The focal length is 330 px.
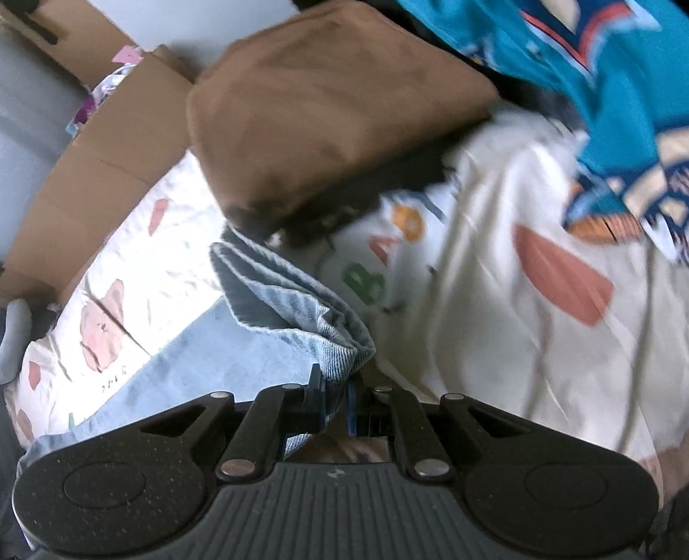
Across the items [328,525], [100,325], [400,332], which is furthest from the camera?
[100,325]

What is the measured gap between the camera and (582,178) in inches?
8.02

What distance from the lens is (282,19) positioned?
430 mm

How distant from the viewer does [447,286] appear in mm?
246

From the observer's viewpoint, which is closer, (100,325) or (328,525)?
(328,525)

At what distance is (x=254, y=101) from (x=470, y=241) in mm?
241

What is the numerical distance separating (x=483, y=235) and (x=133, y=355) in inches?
18.67

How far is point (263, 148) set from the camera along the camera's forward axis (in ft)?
0.901

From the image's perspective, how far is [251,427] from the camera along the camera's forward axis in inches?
2.71

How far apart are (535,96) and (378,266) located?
0.822ft

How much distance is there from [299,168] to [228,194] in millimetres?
71

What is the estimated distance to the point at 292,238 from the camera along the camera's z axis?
0.317 m

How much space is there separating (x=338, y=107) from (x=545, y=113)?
0.695 ft

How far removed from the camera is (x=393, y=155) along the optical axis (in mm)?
268

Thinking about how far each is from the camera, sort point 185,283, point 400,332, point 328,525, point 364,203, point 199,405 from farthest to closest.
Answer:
point 185,283 > point 364,203 > point 400,332 > point 199,405 > point 328,525

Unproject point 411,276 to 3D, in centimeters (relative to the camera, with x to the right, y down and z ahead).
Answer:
(5.4, -0.3, 26.6)

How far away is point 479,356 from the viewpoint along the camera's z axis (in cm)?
22.9

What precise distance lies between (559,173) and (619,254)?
0.267ft

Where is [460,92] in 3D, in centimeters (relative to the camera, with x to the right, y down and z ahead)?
(9.8, -15.9, 23.5)

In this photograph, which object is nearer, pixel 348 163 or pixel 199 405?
pixel 199 405

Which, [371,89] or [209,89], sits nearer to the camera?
[371,89]

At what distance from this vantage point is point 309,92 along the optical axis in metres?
0.275

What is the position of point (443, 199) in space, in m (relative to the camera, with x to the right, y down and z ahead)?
(0.088, -0.072, 0.283)
